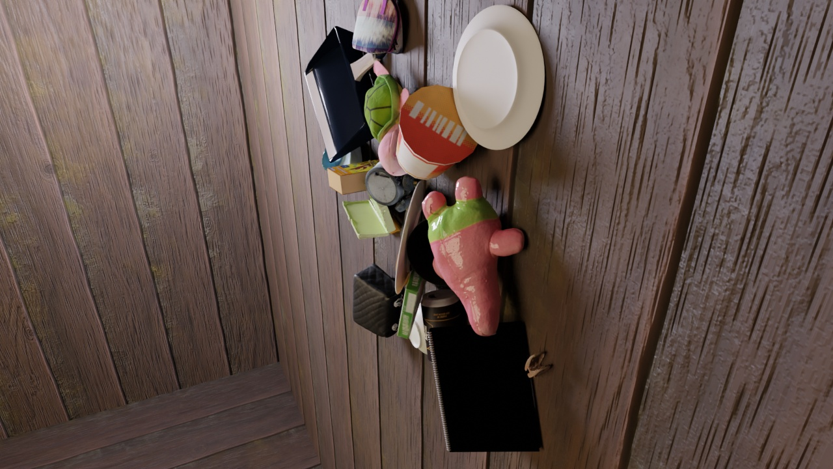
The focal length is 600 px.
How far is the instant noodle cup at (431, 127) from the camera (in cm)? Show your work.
Edges: (410, 94), (445, 170)
True size across the line of sight ≈ 13.3 cm
Apparent size = √((445 − 410)² + (170 − 94)²) = 84 px
Distance = focal length × true size ÷ apparent size = 600 × 13.3 ÷ 84 = 95.0 cm
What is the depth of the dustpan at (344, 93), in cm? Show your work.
Edges: (330, 31), (363, 145)
True size across the line of sight ≈ 25.1 cm
Apparent size = √((363 − 330)² + (145 − 31)²) = 119 px
Distance = focal length × true size ÷ apparent size = 600 × 25.1 ÷ 119 = 126.6 cm
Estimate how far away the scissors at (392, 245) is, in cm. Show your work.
Edges: (404, 211), (392, 279)
True size across the line of sight ≈ 14.8 cm
Apparent size = √((404 − 392)² + (279 − 211)²) = 69 px
Distance = focal length × true size ÷ apparent size = 600 × 14.8 ÷ 69 = 128.7 cm
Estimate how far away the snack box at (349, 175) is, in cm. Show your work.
Edges: (326, 171), (378, 162)
True size across the line of sight ≈ 11.0 cm
Apparent size = √((378 − 326)² + (171 − 162)²) = 53 px
Distance = focal length × true size ÷ apparent size = 600 × 11.0 ÷ 53 = 124.5 cm
